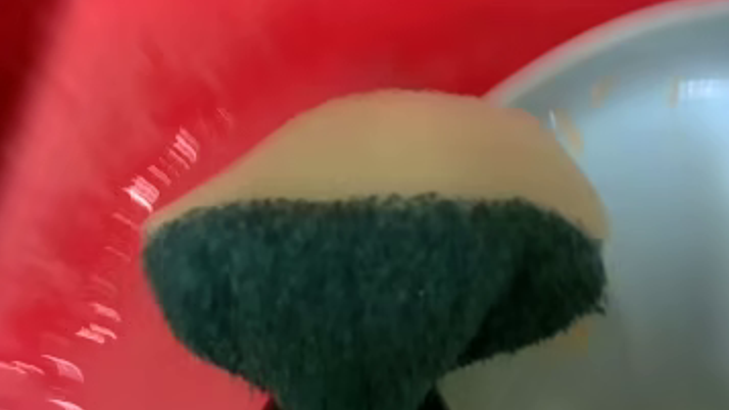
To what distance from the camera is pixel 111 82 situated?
0.368 feet

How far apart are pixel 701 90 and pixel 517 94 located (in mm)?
35

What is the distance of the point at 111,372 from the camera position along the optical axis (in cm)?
11.6

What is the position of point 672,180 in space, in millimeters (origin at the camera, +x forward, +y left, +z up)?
(126, -58, 5)

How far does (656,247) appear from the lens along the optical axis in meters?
0.127

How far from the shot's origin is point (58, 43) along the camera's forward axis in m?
0.110

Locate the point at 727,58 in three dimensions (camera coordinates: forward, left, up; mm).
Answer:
(123, -69, 28)

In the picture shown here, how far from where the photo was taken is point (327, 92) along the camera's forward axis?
0.389 feet

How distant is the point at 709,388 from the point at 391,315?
0.096 m

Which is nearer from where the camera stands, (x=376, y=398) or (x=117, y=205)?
(x=376, y=398)

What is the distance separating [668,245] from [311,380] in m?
0.087

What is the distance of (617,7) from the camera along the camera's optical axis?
0.417ft

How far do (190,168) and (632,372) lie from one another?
9.0 centimetres

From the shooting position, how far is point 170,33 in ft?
0.371

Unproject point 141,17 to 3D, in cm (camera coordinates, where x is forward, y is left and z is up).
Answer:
(11.2, 3.9, 3.3)

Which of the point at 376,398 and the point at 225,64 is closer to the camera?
the point at 376,398

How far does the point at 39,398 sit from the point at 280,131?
0.200 feet

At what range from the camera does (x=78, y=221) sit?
0.371 feet

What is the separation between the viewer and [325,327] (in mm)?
65

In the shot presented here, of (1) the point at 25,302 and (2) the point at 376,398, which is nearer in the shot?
(2) the point at 376,398
